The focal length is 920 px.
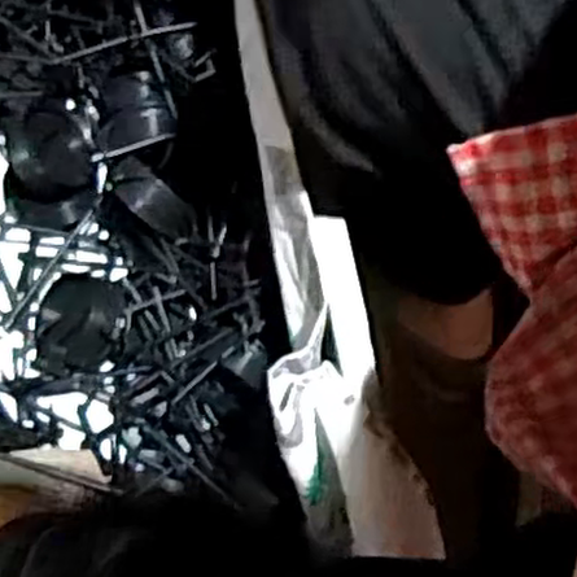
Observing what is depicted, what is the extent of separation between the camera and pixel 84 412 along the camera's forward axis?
0.662 meters

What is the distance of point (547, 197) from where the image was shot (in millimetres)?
407

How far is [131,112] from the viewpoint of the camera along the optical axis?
2.200 ft

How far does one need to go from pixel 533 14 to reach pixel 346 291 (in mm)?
208

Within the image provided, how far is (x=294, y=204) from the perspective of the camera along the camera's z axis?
21.15 inches

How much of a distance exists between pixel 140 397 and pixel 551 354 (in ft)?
1.028

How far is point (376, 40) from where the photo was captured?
16.59 inches

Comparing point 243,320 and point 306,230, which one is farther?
point 243,320

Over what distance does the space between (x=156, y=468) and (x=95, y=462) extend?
0.140 feet

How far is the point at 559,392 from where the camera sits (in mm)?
431

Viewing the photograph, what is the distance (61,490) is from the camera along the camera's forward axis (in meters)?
0.617

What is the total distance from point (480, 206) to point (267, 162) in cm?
16.9

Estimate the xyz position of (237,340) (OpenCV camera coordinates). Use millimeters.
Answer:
(-34, 35, 624)

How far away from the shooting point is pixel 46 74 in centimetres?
71.8

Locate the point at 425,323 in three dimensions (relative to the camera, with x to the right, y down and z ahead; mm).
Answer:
(104, 27, 699)

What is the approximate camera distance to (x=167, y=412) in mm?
644

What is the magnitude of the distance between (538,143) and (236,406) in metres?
0.335

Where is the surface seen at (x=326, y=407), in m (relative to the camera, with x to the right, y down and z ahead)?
(0.022, 0.069, 0.535)

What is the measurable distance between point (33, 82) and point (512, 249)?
17.29 inches
